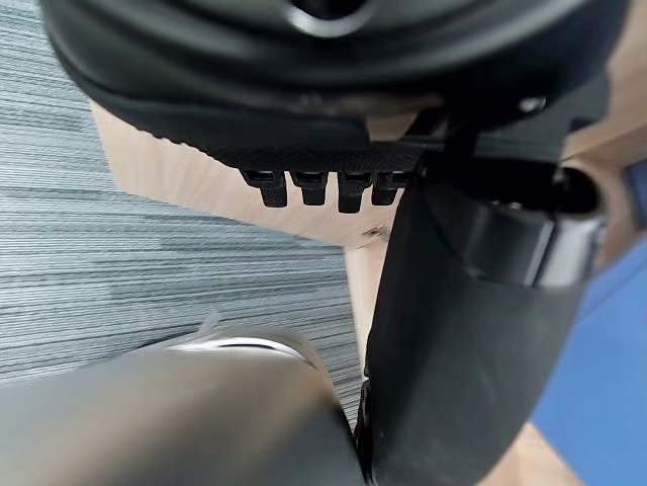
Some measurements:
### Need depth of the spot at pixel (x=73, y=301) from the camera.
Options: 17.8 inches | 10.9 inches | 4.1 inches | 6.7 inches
17.8 inches

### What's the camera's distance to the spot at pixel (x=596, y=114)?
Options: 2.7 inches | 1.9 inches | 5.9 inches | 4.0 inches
1.9 inches

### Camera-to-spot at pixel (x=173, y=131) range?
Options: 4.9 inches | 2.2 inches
2.2 inches

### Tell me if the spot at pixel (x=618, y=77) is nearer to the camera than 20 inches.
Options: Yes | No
Yes

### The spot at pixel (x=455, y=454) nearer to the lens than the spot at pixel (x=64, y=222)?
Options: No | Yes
Yes

